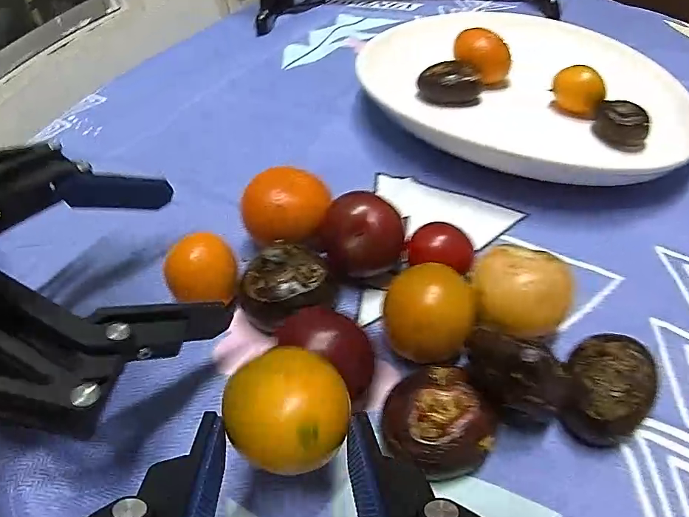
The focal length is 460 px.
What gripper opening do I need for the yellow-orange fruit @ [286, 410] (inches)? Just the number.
1.4

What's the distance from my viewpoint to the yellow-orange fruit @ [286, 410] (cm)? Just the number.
11.2

